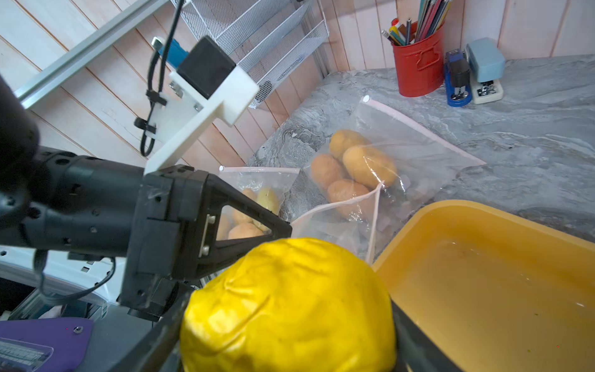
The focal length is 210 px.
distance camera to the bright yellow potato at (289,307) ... 6.5 centimetres
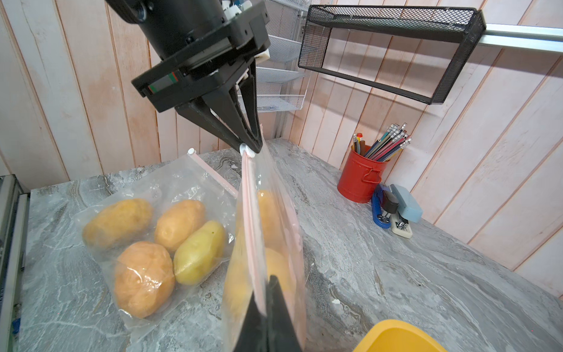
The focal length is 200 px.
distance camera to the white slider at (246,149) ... 18.2 centimetres
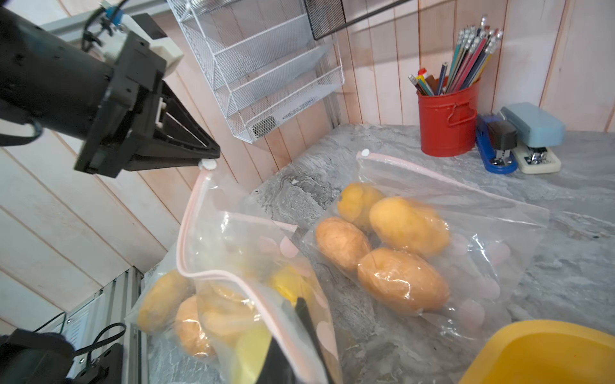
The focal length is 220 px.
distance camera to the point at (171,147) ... 17.5 centimetres
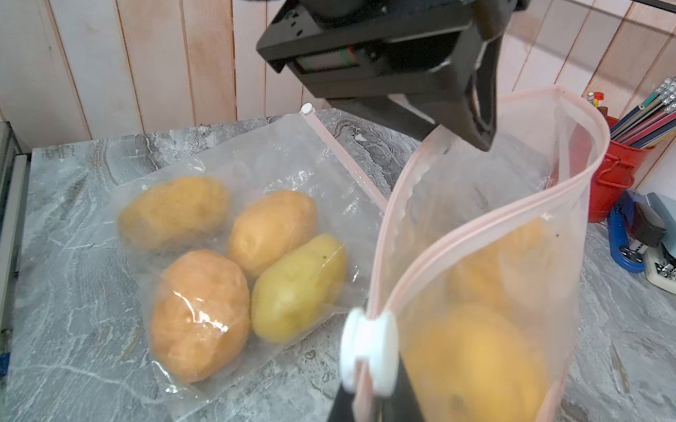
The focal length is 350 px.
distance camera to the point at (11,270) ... 33.2 centimetres
